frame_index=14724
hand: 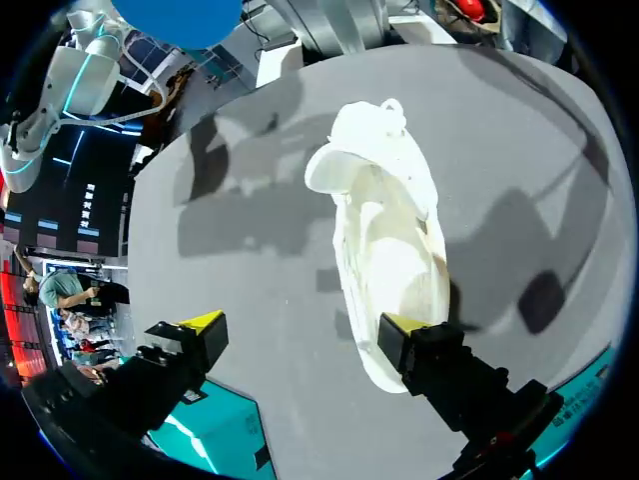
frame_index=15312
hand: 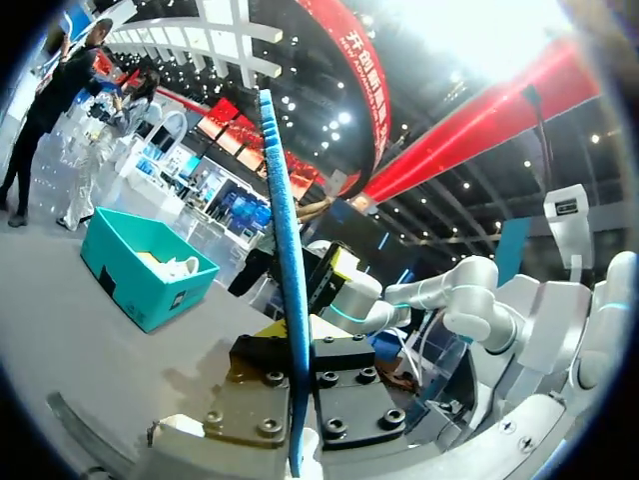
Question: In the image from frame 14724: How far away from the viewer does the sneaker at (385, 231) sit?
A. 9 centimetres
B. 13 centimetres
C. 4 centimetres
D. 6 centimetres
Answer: B

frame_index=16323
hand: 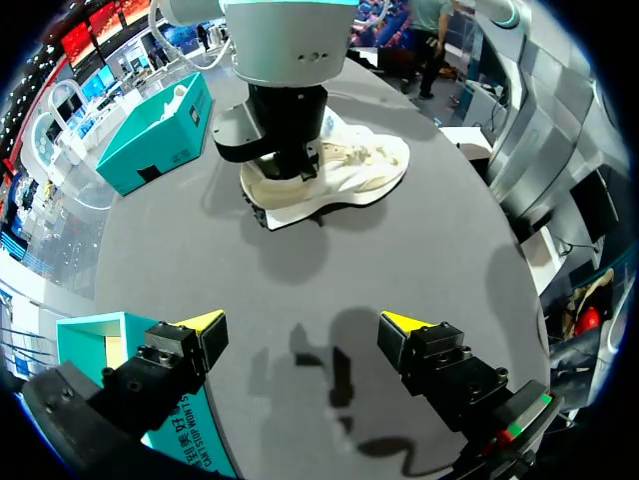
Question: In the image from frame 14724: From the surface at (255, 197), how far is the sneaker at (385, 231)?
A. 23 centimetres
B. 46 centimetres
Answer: A

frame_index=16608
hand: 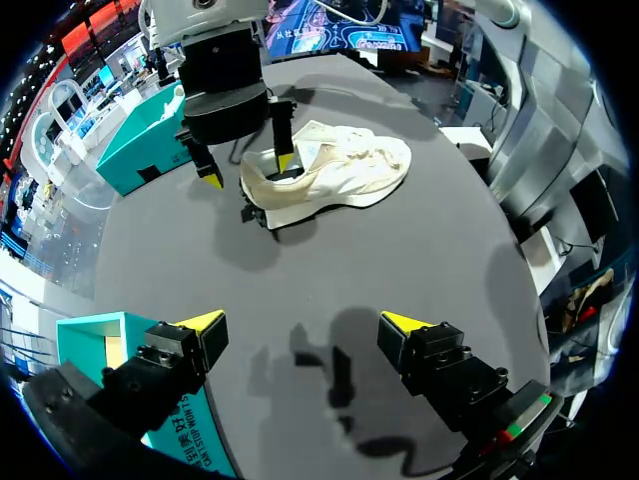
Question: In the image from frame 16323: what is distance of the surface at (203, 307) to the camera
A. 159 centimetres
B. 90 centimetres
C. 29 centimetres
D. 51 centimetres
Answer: C

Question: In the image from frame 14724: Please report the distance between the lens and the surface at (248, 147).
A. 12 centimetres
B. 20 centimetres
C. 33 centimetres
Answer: C

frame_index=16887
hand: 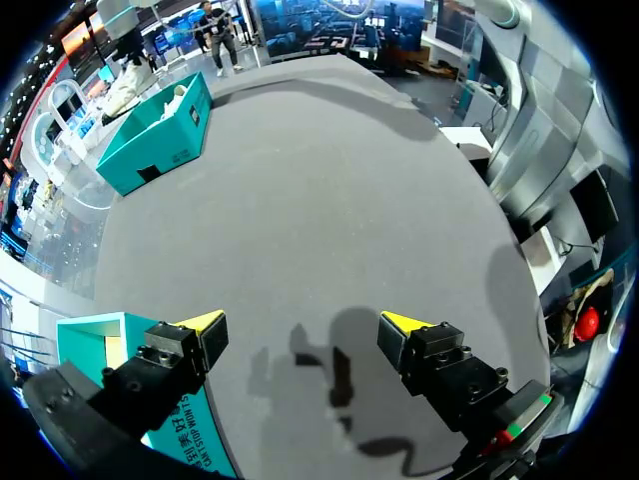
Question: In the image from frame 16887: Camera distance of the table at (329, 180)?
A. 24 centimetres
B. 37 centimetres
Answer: B

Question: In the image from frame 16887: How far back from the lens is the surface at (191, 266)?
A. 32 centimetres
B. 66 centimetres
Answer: A

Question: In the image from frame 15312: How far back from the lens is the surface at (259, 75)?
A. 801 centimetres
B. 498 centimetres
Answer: B

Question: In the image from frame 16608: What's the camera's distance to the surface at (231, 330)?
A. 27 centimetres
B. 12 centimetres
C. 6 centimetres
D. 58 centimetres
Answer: A

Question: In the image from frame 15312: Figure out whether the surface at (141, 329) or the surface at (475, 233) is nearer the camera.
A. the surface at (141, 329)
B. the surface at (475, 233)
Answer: A

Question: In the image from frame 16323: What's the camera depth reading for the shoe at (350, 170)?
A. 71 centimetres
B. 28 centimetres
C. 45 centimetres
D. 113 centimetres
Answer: B

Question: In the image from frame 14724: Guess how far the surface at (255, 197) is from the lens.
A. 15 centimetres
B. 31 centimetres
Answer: B

